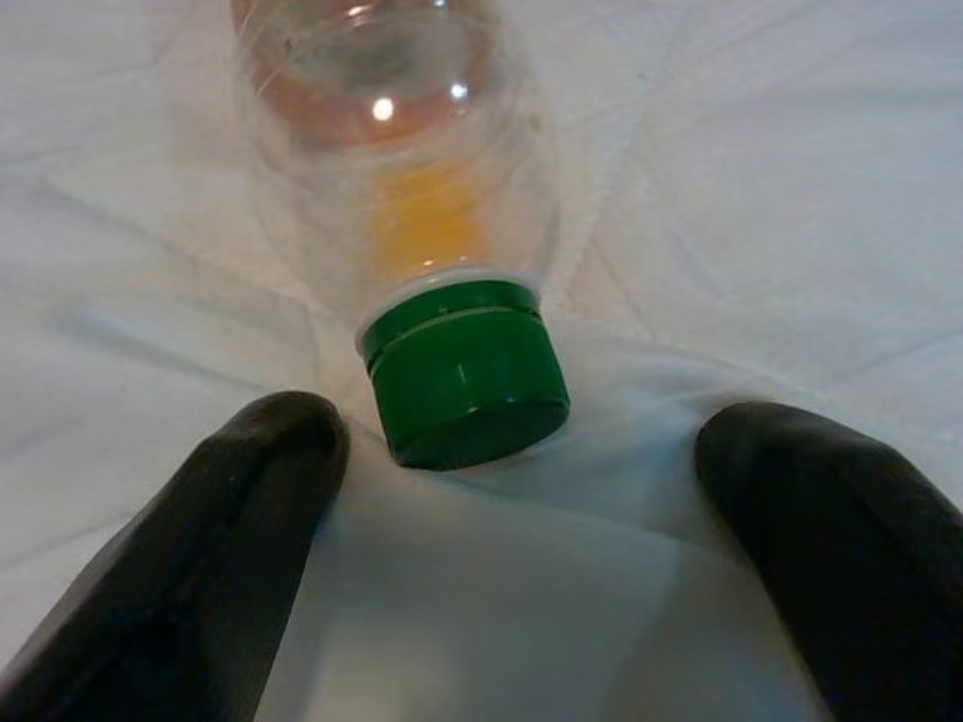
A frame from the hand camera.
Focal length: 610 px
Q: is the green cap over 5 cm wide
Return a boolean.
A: false
